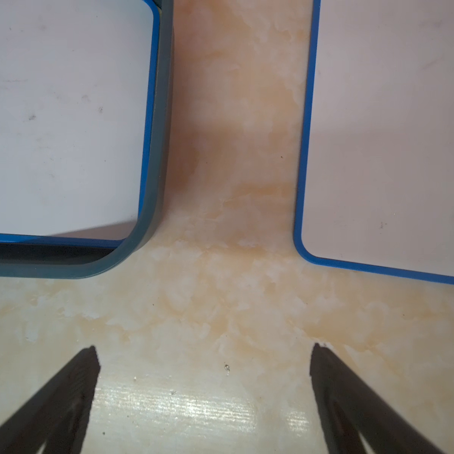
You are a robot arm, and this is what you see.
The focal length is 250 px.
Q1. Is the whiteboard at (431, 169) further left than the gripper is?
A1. No

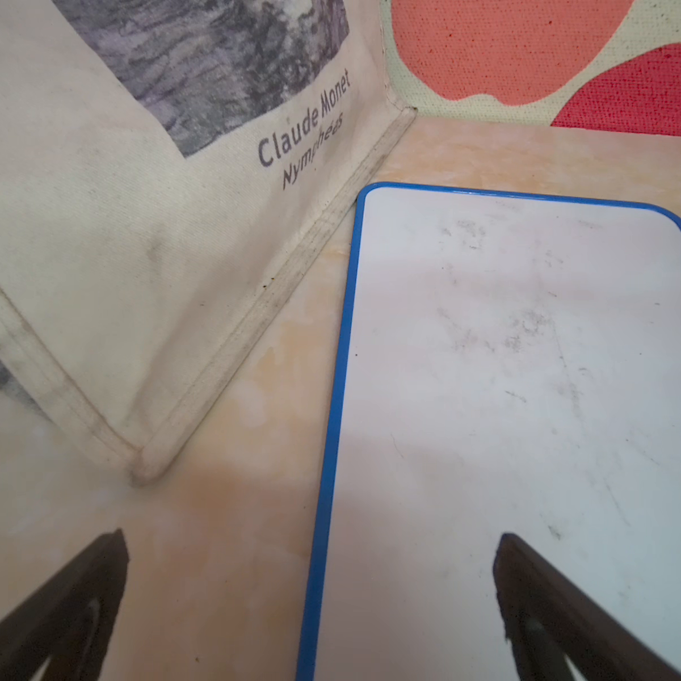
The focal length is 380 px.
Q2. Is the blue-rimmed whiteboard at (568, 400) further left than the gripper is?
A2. No

